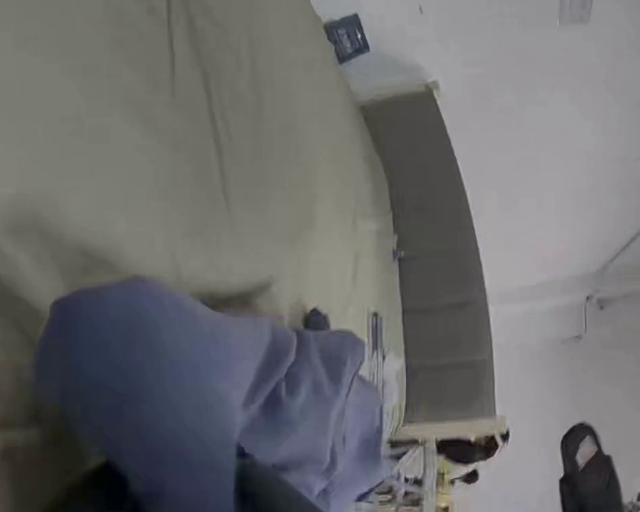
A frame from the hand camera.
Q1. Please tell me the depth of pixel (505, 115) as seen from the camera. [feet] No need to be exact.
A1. 5 feet.

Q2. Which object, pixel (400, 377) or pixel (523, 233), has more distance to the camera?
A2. Pixel (523, 233).

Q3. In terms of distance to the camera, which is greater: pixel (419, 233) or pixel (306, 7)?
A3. Pixel (419, 233).

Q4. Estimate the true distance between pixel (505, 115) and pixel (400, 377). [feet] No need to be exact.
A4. 4 feet.

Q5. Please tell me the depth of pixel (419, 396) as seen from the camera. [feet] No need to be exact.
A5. 3 feet.

